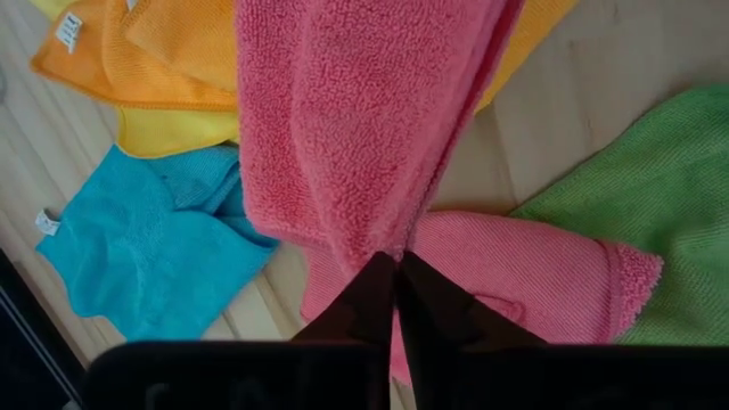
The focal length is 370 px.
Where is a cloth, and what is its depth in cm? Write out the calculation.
Pixel: (155, 251)
Edges: (89, 179), (235, 293)
Apparent size = √((235 - 89)² + (293 - 179)²) = 185 px
Actual size ≈ 16.6 cm
Distance = focal length · actual size / apparent size = 370 · 16.6 / 185 = 33.2 cm
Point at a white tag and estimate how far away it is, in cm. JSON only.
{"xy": [49, 226], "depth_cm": 35.6}
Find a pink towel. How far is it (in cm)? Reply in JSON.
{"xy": [565, 283], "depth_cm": 20.1}
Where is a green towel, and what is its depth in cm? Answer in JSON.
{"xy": [641, 198], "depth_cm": 20.7}
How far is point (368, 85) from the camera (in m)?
0.125
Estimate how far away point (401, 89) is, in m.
0.123
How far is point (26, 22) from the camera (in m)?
0.287
